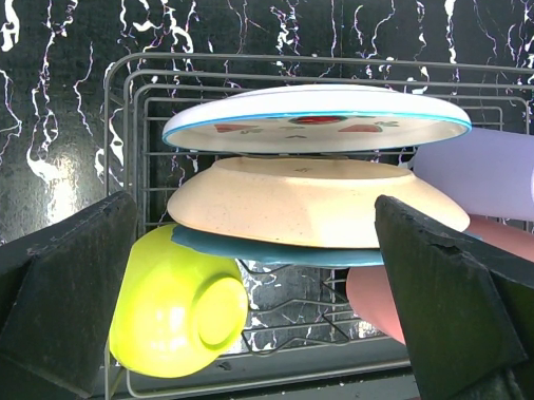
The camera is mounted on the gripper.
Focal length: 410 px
Q: Moving the pink cup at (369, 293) away from the photo's centre by pulling: which side is the puller on, right or left?
A: right
Q: Would telling the robot to swing its gripper leftward in the camera frame send it away from it or toward it, with respect to the pink cup?
A: away from it
